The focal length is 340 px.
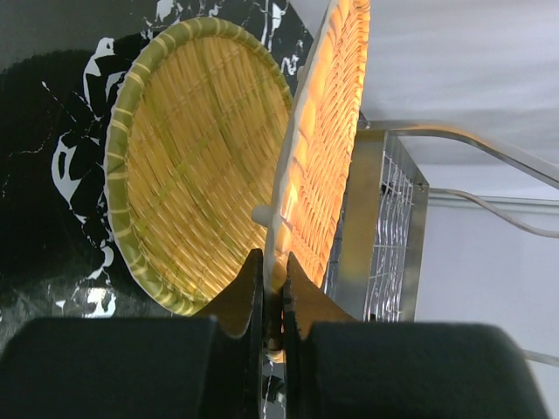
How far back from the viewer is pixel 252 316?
0.253ft

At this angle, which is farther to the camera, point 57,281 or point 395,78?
point 395,78

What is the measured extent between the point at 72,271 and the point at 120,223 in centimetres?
3.4

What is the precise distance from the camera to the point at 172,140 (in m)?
0.180

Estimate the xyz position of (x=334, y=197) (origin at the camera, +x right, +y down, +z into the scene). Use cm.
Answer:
(3.9, -1.1, 25.1)

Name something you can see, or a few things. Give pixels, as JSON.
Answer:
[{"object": "orange plate", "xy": [323, 148]}]

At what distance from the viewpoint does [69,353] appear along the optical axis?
3.1 centimetres

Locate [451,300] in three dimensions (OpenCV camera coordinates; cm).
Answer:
(43.6, 22.5, 86.5)

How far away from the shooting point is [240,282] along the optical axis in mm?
102

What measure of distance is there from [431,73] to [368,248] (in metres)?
0.205

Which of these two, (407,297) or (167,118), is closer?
(167,118)

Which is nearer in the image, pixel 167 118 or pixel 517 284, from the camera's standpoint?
pixel 167 118

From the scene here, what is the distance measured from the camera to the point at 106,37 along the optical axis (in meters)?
0.157

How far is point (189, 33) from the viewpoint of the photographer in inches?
6.28

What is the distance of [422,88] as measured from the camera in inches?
15.49

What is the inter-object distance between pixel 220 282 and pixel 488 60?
32.2 cm

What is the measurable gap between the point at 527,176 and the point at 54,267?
0.768m

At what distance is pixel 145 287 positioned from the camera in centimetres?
16.3
